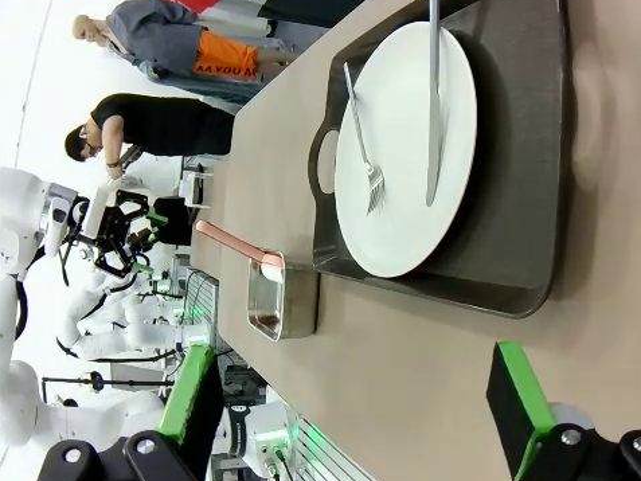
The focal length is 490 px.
[request] Depth of the spot at (559,63) from the viewer?
1) 135.0 centimetres
2) 28.5 centimetres
3) 62.1 centimetres
4) 293.4 centimetres
[reply] 2)
[request] what is distance of the tray near (524,163) to the camera
1) 13.7 centimetres
2) 8.7 centimetres
3) 33.9 centimetres
4) 21.6 centimetres
[reply] 3)
[request] What's the camera depth reading for the spot at (457,311)?
1) 40.5 centimetres
2) 27.3 centimetres
[reply] 1)
[request] Which is farther from the spot the photo was taken from, the spot at (347,407) or the spot at (298,214)?
1) the spot at (347,407)
2) the spot at (298,214)
[reply] 2)
[request] If I'm looking through this camera, how far away is the spot at (101,73)?
1) 450.4 centimetres
2) 834.1 centimetres
3) 1544.8 centimetres
4) 243.2 centimetres
[reply] 1)
[request] Does the spot at (605,108) or the spot at (238,293) sit farther from the camera?
1) the spot at (605,108)
2) the spot at (238,293)
[reply] 2)
[request] Using depth, how far is the spot at (298,214) from the tray near (524,163)?
1) 47.2 centimetres
2) 89.7 centimetres
[reply] 1)
